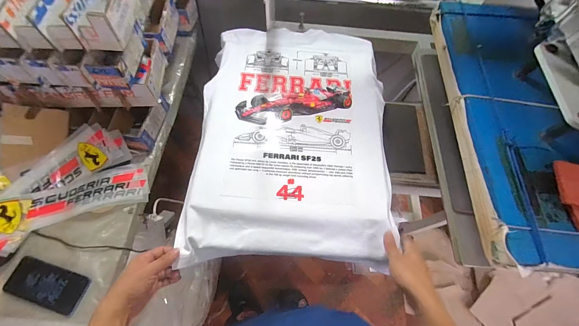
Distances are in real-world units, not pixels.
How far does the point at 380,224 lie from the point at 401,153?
311mm

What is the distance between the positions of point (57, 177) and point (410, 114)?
3.208ft

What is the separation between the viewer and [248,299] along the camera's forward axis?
1.270 m

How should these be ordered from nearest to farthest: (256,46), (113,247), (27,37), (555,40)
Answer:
(555,40) < (27,37) < (113,247) < (256,46)

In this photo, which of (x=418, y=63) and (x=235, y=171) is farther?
(x=418, y=63)

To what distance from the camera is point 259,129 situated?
606 millimetres

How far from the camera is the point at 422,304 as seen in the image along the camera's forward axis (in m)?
0.397

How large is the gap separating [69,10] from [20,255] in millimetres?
568

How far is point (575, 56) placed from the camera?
0.438 m

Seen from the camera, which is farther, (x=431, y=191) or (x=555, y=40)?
(x=431, y=191)

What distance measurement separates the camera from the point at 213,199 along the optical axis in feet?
1.733

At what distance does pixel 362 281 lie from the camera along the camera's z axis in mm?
1297

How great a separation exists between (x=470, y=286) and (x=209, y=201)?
1.488m

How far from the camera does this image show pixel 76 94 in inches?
25.10

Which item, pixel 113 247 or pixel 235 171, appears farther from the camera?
pixel 113 247

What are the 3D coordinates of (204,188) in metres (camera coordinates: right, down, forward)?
(-0.181, 0.055, 0.536)

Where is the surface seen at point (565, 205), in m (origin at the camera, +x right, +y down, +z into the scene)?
(0.461, 0.070, 0.420)

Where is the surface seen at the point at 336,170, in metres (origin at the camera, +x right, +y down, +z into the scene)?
(0.107, 0.017, 0.568)

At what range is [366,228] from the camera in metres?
0.520

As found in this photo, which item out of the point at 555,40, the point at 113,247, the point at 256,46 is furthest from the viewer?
the point at 256,46

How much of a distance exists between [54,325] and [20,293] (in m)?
0.111

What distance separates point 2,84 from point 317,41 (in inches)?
31.44

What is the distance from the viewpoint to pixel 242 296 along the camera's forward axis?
128.5 centimetres
